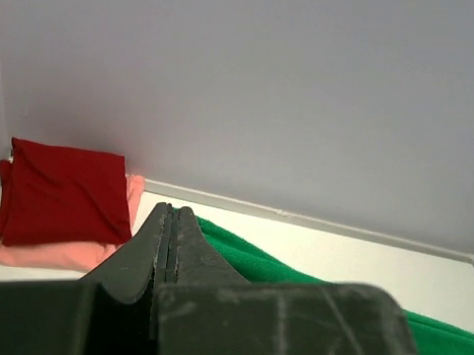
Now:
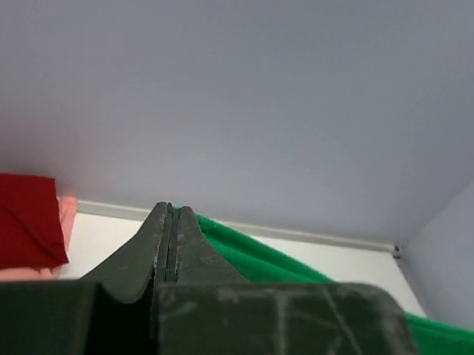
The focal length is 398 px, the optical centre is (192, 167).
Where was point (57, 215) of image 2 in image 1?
[124, 193]
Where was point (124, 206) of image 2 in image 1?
[187, 188]
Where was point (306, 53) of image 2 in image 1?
[401, 41]
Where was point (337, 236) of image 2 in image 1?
[412, 239]
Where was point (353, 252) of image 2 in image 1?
[429, 258]
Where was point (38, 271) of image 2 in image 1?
[104, 247]
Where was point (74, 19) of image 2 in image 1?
out of view
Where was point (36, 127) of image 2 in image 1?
[111, 106]
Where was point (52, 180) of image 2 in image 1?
[122, 158]
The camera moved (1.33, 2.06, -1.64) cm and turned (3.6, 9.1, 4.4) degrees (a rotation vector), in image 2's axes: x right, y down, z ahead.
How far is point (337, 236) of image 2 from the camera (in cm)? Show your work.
In image 1: (412, 239)
Lens distortion: small
Corrected for the turn = (412, 239) rotated by (-3.6, -9.1, -4.4) degrees = (343, 245)
Parallax in y = 245 - 236 = 9 px, too small to triangulate
Depth ≈ 102.8 cm
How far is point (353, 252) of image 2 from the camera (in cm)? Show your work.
In image 1: (429, 258)
Lens distortion: small
Corrected for the turn = (429, 258) rotated by (-3.6, -9.1, -4.4) degrees = (359, 261)
Parallax in y = 261 - 252 = 9 px, too small to triangulate
Depth ≈ 100.9 cm
